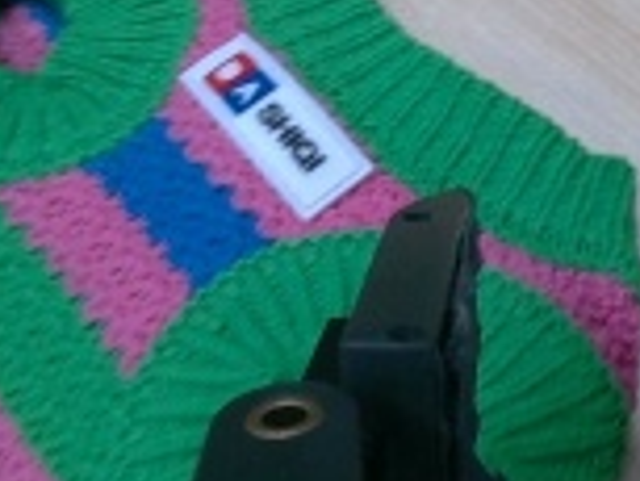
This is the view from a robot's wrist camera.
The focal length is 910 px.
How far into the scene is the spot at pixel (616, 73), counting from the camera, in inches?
6.2 inches
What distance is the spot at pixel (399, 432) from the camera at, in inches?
2.8 inches
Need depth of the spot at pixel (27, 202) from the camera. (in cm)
16.4 centimeters
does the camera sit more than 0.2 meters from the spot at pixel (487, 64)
No
